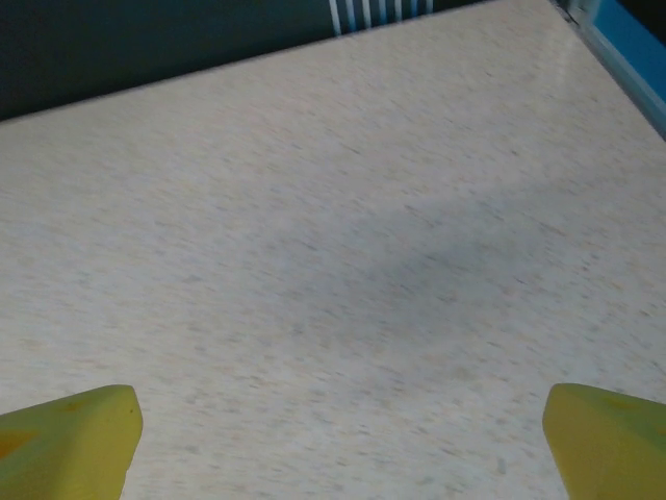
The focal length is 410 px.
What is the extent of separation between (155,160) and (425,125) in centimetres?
27.0

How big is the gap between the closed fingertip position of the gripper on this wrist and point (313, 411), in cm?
18.4

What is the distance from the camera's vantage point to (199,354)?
0.975 ft

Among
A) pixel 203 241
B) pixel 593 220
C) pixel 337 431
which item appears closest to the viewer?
pixel 337 431

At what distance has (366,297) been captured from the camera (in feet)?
0.977

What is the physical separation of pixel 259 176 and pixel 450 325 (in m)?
0.216

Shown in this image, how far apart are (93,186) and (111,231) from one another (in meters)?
0.072

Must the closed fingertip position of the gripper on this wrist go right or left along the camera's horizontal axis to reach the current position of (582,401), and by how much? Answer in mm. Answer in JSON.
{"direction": "right", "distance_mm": 48}

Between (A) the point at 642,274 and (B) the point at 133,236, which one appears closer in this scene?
(A) the point at 642,274

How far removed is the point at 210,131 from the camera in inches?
16.62

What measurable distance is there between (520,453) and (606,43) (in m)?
0.417

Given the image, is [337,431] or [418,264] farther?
[418,264]

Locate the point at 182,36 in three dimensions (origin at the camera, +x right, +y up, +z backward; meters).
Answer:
(-0.174, 0.248, -0.462)

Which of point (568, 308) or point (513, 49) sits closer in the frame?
point (568, 308)

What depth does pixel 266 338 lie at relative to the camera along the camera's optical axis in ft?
0.967

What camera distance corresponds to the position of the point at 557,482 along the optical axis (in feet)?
0.727

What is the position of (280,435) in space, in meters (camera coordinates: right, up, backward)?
(-0.034, -0.116, -0.259)

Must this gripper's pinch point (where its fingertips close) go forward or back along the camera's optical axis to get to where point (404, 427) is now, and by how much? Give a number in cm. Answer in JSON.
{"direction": "forward", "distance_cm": 15.6}

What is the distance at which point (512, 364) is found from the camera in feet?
0.843

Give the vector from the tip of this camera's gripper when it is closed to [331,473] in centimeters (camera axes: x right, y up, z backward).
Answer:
(-0.3, -9.7, -15.0)

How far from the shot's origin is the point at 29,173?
43.9 cm

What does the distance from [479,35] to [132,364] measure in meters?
0.454

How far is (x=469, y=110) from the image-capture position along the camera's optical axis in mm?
375

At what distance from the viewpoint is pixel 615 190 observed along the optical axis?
0.307 metres

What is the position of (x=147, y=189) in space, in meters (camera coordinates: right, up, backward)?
(-0.183, 0.063, -0.395)

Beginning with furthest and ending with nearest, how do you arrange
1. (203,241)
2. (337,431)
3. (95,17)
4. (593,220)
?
(95,17) → (203,241) → (593,220) → (337,431)

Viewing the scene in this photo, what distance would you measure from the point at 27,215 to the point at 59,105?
7.21 inches
